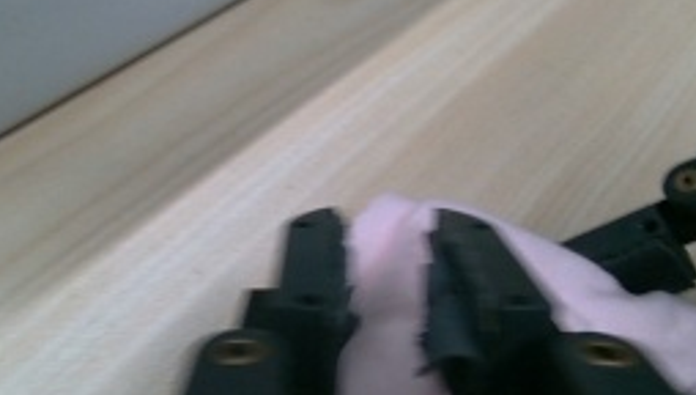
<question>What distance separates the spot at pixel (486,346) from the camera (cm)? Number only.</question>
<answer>7.4</answer>
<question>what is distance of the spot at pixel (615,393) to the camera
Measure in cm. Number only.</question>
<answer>6.1</answer>
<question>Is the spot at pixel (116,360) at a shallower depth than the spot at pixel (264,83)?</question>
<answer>yes</answer>
